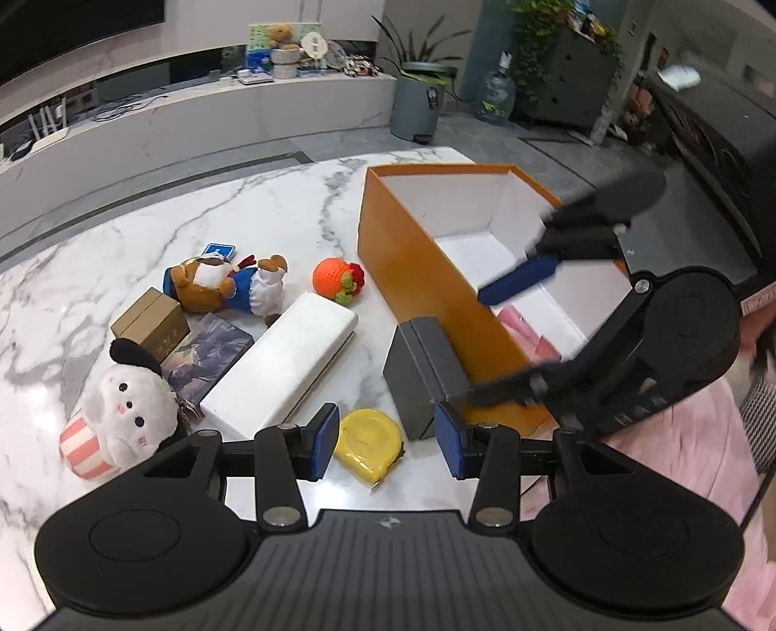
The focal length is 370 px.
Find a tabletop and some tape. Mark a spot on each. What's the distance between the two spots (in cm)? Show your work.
Tabletop: pixel (301, 194), depth ≈ 49.4 cm
Tape: pixel (371, 444), depth ≈ 26.3 cm
Offset across the image ≈ 30.2 cm
Depth offset = 49.4 - 26.3 = 23.1 cm
Distance = √(offset across the image² + depth offset²) = √(30.2² + 23.1²) = 38.0 cm
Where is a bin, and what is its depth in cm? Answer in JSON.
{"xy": [412, 262], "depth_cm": 30.4}
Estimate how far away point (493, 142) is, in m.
1.920
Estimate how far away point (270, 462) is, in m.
0.080
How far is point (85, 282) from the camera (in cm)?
33.4
